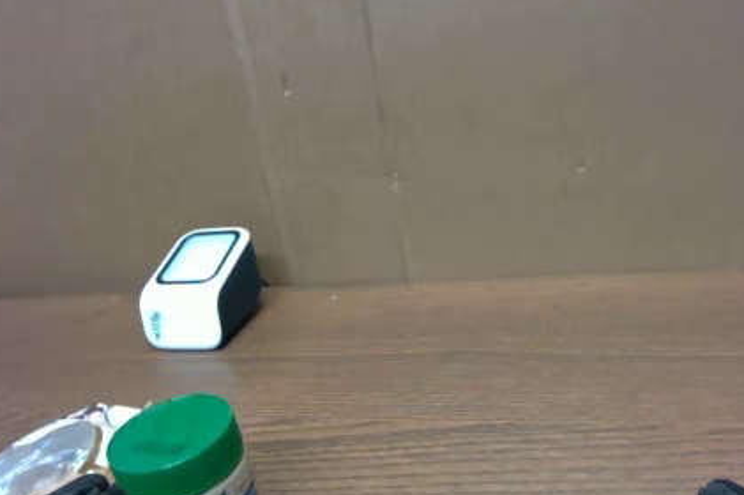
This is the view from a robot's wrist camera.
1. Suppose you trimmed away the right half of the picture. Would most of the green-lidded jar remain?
yes
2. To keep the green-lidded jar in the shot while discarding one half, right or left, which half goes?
right
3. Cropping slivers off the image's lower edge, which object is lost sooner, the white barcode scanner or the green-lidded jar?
the green-lidded jar
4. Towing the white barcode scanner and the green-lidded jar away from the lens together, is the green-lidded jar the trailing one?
yes
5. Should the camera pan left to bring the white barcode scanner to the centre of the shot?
yes
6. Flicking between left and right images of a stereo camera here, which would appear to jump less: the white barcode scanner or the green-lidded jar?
the white barcode scanner
